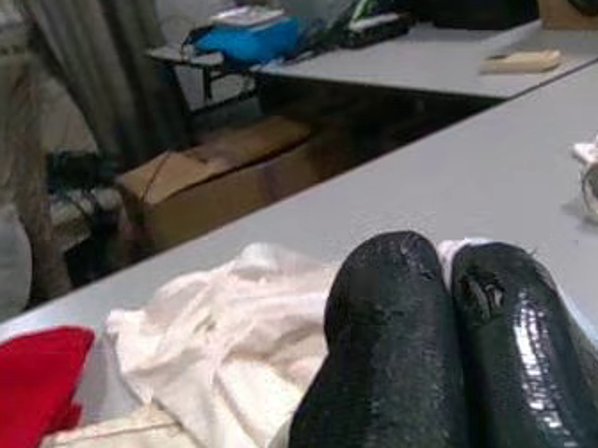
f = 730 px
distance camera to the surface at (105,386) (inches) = 22
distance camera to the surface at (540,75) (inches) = 40
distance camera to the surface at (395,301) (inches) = 3
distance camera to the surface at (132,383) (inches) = 21
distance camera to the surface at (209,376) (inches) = 18
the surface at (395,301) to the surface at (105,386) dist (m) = 0.51
